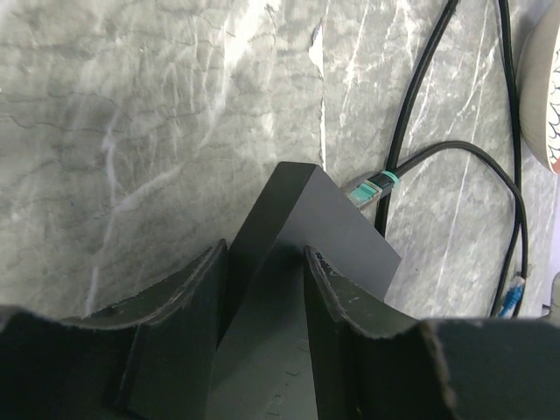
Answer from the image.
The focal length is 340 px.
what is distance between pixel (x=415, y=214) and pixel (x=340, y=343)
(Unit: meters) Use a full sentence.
A straight line from pixel (x=415, y=214) to pixel (x=340, y=343) would be 0.226 meters long.
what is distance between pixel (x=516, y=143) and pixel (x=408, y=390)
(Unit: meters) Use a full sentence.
A straight line from pixel (x=516, y=143) to pixel (x=408, y=390) would be 0.446 meters long.
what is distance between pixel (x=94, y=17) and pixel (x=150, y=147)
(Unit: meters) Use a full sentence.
A straight line from pixel (x=94, y=17) to pixel (x=150, y=147) would be 0.044 meters long.
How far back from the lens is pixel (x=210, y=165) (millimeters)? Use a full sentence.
Along the camera's viewing axis, pixel (x=210, y=165) is 144 millimeters out.
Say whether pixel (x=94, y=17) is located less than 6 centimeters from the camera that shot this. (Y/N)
N
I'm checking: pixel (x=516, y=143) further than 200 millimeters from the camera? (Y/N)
Y
